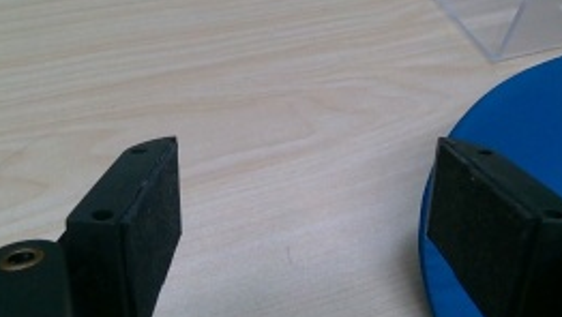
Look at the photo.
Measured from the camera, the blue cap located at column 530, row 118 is 16.8 centimeters away.
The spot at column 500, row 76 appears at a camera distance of 23.8 centimeters.
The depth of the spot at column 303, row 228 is 17.9 centimeters.
